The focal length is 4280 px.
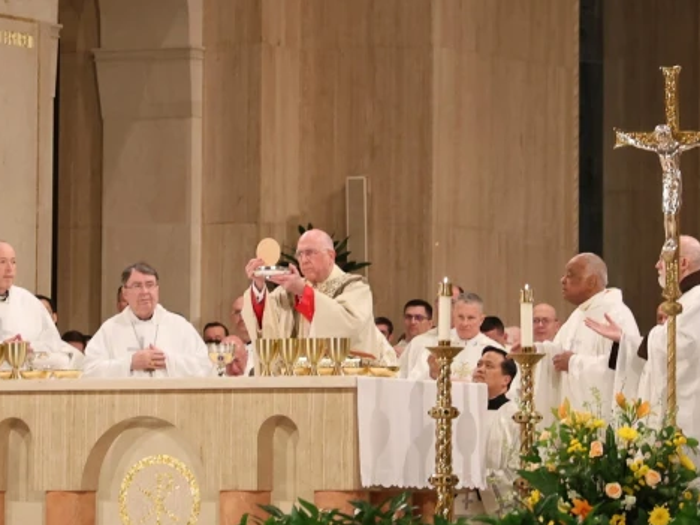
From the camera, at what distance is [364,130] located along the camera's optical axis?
34280 mm

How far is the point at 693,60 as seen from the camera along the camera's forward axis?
4129 cm

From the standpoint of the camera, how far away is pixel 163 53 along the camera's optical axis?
110ft

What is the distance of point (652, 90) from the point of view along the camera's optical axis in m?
40.9

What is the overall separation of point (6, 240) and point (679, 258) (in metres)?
10.3

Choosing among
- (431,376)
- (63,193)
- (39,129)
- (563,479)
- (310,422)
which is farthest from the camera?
(63,193)

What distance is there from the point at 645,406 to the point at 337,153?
18.9m

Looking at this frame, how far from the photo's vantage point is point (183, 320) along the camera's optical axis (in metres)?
23.0

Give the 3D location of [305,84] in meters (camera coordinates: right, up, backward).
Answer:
(-0.35, 1.43, -34.40)

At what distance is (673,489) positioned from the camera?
47.6 ft

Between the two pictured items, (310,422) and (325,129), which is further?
(325,129)

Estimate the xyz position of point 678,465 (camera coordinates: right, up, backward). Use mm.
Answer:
(1137, -704, -14818)

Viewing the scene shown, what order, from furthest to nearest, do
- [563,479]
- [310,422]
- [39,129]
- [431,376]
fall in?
[39,129], [431,376], [310,422], [563,479]

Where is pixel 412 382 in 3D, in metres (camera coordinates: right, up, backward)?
(0.27, -0.52, -18.56)

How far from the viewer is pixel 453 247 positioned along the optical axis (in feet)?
112

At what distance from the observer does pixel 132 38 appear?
33679mm

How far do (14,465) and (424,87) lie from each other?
15.2 m

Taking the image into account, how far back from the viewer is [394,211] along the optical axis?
33939 millimetres

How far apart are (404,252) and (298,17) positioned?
7.00ft

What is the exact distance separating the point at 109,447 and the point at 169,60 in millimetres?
15097

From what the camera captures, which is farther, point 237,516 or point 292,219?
point 292,219

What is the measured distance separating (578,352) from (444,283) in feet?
18.8

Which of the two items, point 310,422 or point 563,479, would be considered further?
point 310,422
